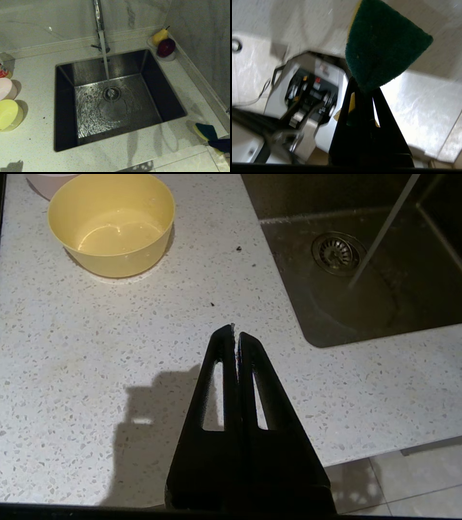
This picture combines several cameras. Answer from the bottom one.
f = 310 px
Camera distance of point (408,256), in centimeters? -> Close to 68.6 centimeters.
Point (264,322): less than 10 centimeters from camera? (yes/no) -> No
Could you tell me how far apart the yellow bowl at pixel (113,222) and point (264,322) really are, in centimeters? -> Looks like 19.5 centimeters.
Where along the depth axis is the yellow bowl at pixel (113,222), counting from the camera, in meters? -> Estimated at 0.331 meters.
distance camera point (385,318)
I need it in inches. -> 24.0 inches or so.
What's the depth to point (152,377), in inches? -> I'd say 10.5 inches.
